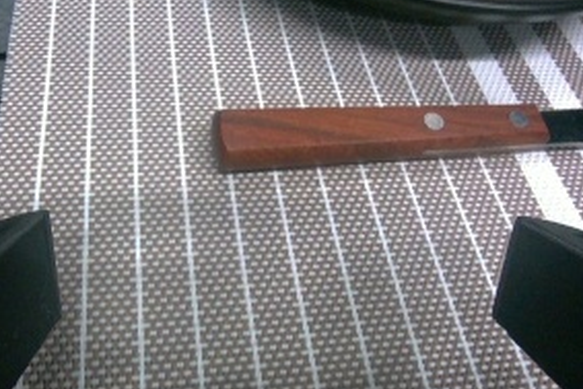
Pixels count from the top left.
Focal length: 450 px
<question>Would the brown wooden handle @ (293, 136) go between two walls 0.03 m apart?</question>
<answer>yes</answer>
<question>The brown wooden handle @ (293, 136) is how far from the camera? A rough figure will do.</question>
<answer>about 0.12 m</answer>
